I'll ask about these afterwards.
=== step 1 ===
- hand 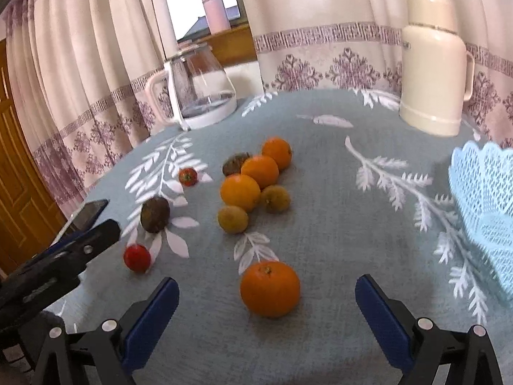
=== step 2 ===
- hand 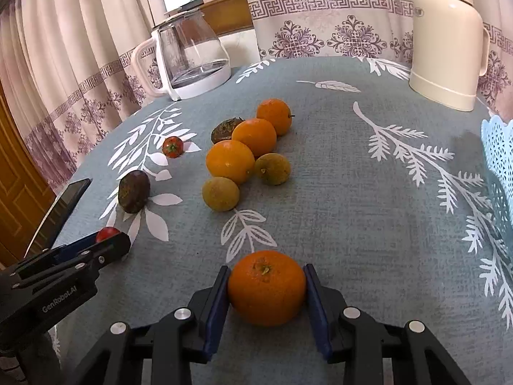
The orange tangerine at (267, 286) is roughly 3.7 centimeters across.
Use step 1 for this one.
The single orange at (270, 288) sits 13.0 centimeters from the camera.
